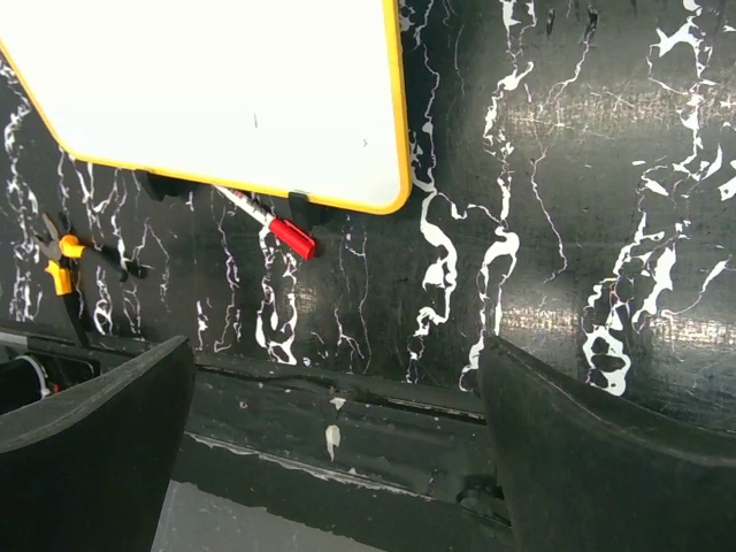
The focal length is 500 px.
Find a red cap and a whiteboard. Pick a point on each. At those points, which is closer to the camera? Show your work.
Red cap: pixel (284, 229), depth ~ 37.7 cm
Whiteboard: pixel (230, 92), depth ~ 31.0 cm
Depths: 31.0 < 37.7
Closer: whiteboard
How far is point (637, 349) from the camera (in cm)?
28.8
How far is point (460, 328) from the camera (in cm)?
33.5
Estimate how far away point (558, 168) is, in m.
0.294
